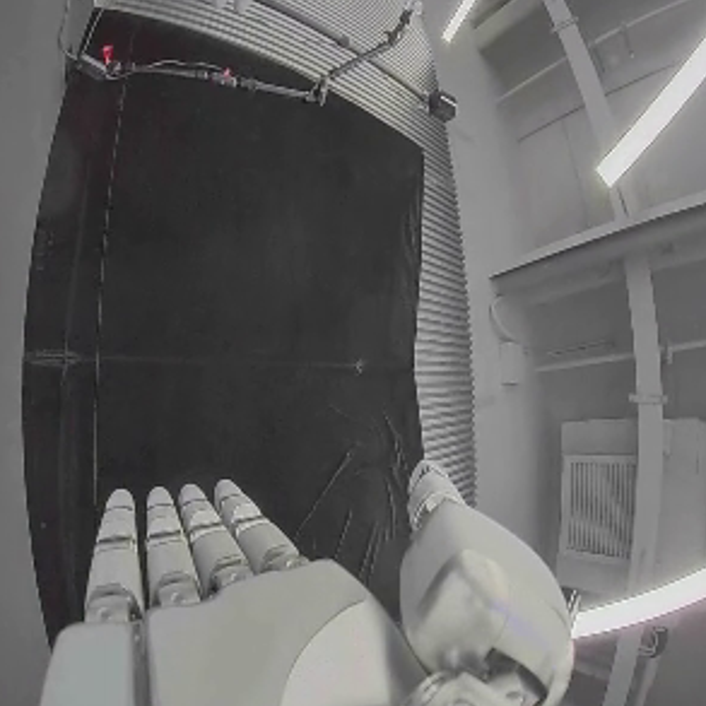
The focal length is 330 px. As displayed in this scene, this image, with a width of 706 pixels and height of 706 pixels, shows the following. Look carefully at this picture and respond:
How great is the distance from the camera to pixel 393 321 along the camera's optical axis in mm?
1229

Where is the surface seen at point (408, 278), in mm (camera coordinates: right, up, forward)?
(224, 240, 1297)

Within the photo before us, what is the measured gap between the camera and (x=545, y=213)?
8.196 feet

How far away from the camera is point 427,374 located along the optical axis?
4.723ft

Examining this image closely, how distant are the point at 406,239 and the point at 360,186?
270 mm

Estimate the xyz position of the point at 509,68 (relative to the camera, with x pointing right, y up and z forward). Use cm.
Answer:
(157.5, 221.3, 256.9)

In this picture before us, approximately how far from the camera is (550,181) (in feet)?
8.018

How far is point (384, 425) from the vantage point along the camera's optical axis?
45.79 inches

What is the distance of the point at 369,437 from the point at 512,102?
120.30 inches

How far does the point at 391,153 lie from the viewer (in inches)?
50.90

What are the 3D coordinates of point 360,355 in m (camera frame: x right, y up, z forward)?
(0.024, -0.007, 1.100)

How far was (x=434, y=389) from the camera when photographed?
147.3 cm

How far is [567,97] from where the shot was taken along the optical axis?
7.260 feet

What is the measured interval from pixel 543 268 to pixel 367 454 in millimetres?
1637

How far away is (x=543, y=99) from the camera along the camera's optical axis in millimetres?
2402
